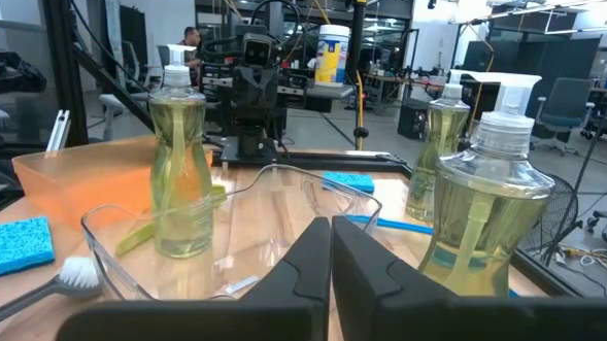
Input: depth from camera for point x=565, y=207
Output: Roughly 72.2 inches.
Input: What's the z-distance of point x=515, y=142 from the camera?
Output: Roughly 7.0 inches.
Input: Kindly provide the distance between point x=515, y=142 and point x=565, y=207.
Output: Roughly 83.9 inches.
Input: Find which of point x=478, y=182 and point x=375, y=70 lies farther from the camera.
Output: Point x=375, y=70.
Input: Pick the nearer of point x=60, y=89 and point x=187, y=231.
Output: Point x=187, y=231.
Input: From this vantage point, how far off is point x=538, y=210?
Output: Roughly 7.1 inches.
